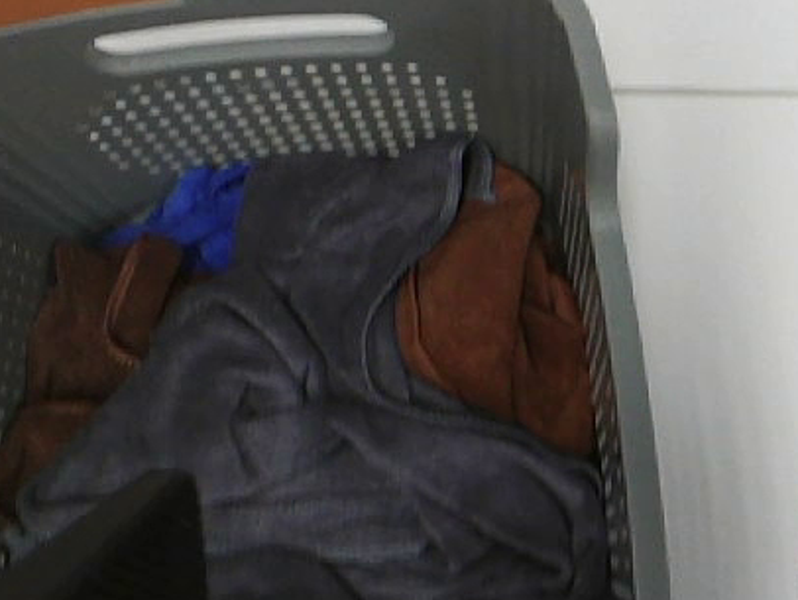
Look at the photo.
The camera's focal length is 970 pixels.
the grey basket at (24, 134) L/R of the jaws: Left.
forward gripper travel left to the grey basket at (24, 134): 30.5cm.
